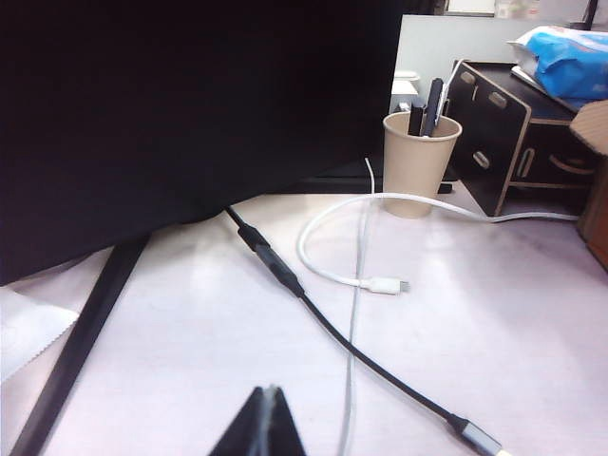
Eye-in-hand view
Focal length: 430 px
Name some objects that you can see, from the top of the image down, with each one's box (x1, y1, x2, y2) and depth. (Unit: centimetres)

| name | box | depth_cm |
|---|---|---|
| black monitor | [0, 0, 403, 285] | 27.3 |
| blue wipes package | [516, 27, 608, 100] | 40.8 |
| black drawer organizer | [447, 62, 598, 215] | 40.8 |
| black pen | [422, 78, 444, 137] | 43.8 |
| black pen | [408, 98, 424, 136] | 39.1 |
| beige paper cup | [383, 112, 462, 218] | 41.7 |
| white usb cable | [336, 158, 375, 456] | 26.0 |
| white usb cable | [296, 193, 578, 294] | 35.2 |
| black usb-c cable | [225, 207, 510, 456] | 34.6 |
| white tissue | [0, 288, 79, 382] | 30.0 |

